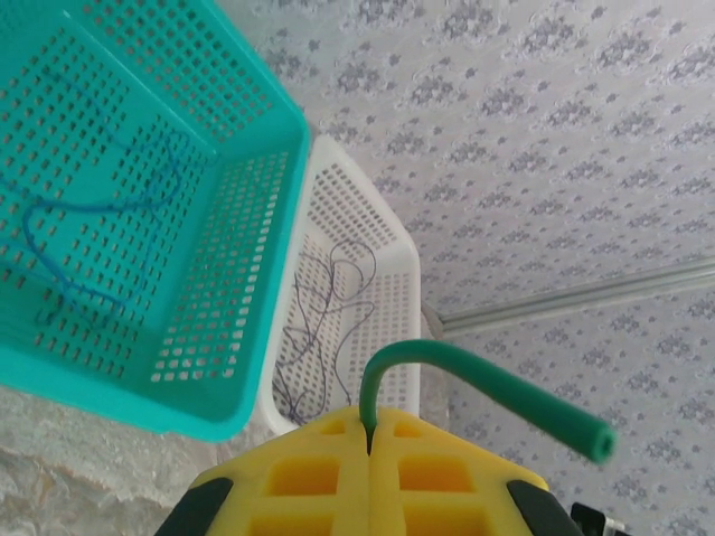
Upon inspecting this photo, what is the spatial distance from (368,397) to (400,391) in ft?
1.607

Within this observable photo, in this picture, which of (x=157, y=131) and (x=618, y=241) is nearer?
(x=157, y=131)

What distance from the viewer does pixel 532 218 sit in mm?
709

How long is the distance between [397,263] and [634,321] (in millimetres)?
524

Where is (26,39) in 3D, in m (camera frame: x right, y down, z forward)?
(-0.259, -0.179, 0.344)

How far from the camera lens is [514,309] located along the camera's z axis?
96.2cm

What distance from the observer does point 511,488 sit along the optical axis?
6.1 centimetres

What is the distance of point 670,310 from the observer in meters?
0.816

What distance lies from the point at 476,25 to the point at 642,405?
2.348 feet

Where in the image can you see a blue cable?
[77,214]

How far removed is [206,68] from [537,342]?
2.648 ft

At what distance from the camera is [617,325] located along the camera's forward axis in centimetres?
85.7

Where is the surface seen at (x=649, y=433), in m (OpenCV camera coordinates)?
(0.512, 0.290, 0.754)

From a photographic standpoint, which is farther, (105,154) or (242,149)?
(242,149)

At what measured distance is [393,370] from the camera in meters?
0.568

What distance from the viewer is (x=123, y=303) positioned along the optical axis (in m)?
0.359

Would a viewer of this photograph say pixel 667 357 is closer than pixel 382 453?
No

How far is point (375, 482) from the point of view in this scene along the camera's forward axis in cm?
6.3
